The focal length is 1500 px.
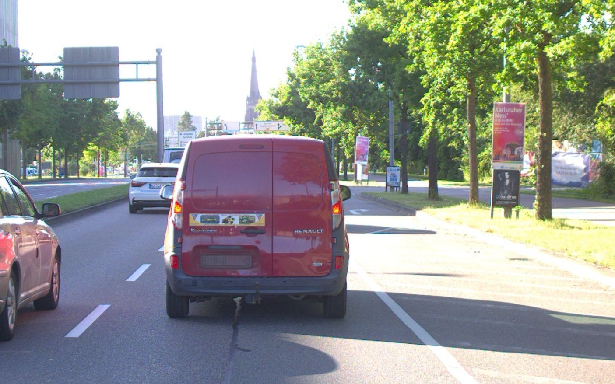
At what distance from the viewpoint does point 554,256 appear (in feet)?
76.9

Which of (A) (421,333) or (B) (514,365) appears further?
(A) (421,333)

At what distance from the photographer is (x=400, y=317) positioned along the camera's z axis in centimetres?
1479

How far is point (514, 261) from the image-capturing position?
22.9 meters

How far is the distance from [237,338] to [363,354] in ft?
4.56

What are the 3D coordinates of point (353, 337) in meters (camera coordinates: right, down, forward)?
(0.41, 1.28, 13.30)

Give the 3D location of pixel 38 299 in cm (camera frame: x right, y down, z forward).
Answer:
(-242, 97, 1346)

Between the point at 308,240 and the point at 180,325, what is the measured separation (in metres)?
1.50

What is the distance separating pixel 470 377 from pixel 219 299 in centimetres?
328

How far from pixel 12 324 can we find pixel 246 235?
96.6 inches

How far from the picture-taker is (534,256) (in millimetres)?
24157

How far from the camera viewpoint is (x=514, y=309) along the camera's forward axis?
1569cm

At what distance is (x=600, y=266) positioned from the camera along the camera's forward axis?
66.8ft

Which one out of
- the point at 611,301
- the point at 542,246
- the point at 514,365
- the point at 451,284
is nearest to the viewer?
the point at 514,365

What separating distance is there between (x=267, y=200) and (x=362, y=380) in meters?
3.25

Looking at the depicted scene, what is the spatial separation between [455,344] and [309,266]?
5.16 feet

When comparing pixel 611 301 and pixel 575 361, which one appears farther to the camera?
pixel 611 301

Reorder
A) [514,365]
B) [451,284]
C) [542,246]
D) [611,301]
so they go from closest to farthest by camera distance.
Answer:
[514,365] → [611,301] → [451,284] → [542,246]

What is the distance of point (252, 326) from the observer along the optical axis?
14.0 meters

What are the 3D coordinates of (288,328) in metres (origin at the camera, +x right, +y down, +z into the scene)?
(-0.18, 1.24, 13.72)

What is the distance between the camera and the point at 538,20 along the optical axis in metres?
28.4

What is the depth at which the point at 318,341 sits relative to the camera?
12.8 m

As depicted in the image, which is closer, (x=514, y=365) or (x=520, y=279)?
(x=514, y=365)
